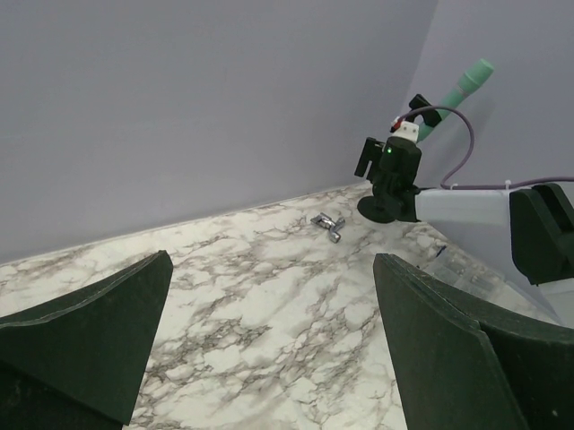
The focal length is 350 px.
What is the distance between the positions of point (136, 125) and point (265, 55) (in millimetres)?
276

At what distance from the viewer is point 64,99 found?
1.776ft

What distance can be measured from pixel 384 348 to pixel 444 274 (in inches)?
10.60

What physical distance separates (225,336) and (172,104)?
0.423 meters

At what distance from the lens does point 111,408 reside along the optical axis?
99mm

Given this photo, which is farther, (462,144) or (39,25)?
(462,144)

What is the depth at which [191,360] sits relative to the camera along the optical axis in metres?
0.543

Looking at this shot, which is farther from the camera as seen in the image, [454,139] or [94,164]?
[454,139]

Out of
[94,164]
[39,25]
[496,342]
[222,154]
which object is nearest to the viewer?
[496,342]

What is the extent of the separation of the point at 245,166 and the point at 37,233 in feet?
1.405

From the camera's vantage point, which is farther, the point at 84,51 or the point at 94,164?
the point at 94,164

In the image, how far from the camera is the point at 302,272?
73.2 cm

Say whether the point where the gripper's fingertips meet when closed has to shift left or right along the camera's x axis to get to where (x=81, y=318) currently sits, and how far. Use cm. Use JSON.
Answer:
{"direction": "left", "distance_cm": 4.5}

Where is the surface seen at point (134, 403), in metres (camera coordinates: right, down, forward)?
(-0.052, 0.061, 0.116)

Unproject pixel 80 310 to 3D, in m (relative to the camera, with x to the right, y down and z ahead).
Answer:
(-0.052, 0.023, 0.086)

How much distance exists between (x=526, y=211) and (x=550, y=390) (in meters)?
0.495

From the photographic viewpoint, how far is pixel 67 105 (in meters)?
0.548

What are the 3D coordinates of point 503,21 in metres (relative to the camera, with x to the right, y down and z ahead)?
(0.451, -0.416, 0.730)

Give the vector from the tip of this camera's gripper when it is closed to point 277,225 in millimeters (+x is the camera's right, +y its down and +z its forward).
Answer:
(-22, -4, 699)

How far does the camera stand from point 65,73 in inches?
20.57

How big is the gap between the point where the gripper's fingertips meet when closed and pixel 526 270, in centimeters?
47.1

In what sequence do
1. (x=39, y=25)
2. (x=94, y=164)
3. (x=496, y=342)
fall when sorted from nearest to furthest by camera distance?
1. (x=496, y=342)
2. (x=39, y=25)
3. (x=94, y=164)

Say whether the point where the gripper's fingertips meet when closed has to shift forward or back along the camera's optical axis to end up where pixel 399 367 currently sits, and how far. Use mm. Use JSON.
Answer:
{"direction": "back", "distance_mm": 31}

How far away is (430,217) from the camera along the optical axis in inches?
24.57

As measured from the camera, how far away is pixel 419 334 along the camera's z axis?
0.100m

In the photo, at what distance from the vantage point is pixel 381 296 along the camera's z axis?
0.455 feet

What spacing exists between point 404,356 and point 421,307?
24 mm
